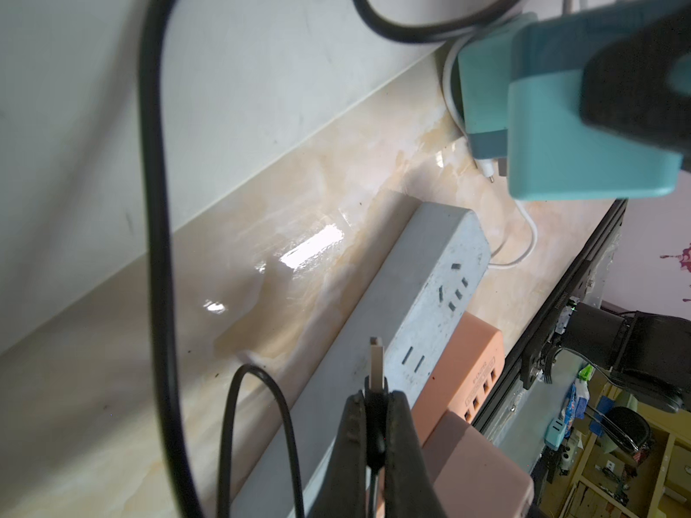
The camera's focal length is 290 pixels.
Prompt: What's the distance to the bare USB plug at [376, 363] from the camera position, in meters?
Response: 0.090 m

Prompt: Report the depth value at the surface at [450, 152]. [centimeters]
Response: 14.3 cm

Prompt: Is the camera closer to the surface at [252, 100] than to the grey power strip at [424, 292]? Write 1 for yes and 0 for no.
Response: 1

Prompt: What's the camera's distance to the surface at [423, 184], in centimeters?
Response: 13.7 cm

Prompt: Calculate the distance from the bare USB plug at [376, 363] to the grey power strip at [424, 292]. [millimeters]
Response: 38 mm

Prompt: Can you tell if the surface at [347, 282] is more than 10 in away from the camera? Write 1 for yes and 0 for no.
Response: 0

